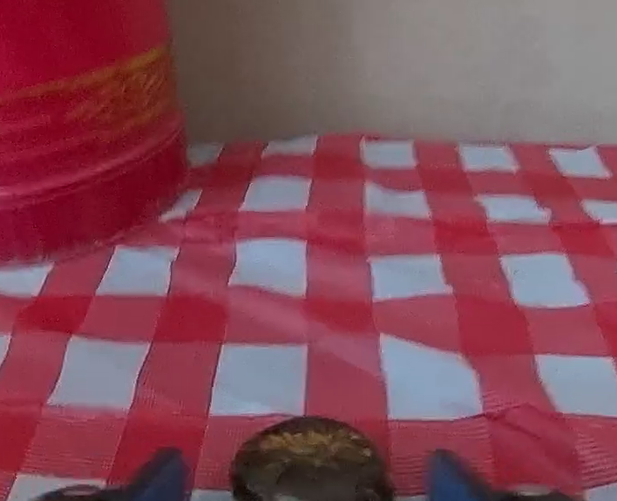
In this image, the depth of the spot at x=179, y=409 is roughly 194 mm.
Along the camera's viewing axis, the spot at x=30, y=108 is 247 mm out.
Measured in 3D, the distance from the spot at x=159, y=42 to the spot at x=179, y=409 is 186 mm.
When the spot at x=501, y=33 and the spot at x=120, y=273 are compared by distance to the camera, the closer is the spot at x=120, y=273.
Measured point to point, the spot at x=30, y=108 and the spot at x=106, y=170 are 47 mm apart.
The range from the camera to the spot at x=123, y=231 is 289 mm.
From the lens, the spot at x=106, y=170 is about 280 mm away.
